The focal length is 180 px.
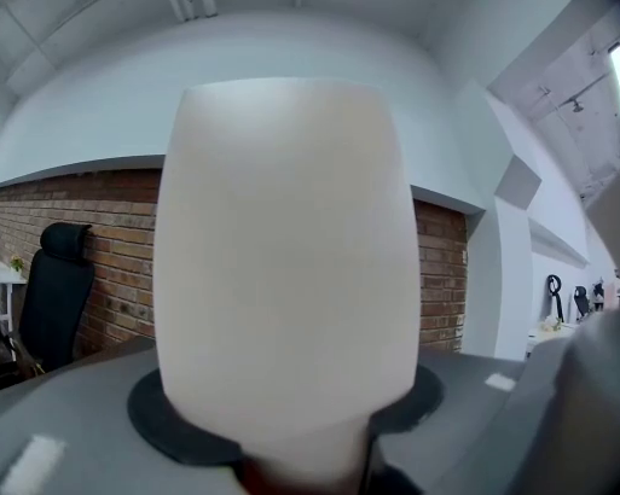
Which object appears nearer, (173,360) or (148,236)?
(173,360)

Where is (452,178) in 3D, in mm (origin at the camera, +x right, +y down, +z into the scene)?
(633, -302, 674)

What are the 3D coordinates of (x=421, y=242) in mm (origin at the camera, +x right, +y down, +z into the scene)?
(483, -23, 734)

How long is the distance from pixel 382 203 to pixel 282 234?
0.096 ft

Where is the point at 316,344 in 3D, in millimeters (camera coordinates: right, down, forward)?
(2, 26, 45)

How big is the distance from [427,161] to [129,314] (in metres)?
1.347

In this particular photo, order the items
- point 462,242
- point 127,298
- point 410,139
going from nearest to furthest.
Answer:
1. point 127,298
2. point 410,139
3. point 462,242

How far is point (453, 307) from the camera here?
2.391 ft

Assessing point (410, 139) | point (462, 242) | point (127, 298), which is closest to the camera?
point (127, 298)

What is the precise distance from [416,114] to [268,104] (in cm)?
103.0

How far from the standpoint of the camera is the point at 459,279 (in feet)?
2.483

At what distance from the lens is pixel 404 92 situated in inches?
28.30

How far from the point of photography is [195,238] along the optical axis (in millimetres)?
43

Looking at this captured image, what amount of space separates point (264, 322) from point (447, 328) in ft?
3.279

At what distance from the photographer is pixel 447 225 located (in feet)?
2.572

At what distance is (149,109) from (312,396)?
102.2 cm

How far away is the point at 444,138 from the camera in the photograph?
0.713 meters

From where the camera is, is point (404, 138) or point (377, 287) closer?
point (377, 287)

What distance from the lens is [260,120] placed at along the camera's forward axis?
0.047 m

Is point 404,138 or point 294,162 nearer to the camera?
point 294,162

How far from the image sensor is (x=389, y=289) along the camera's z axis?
0.158 ft

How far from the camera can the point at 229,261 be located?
0.043 metres

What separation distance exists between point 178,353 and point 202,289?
0.022 m
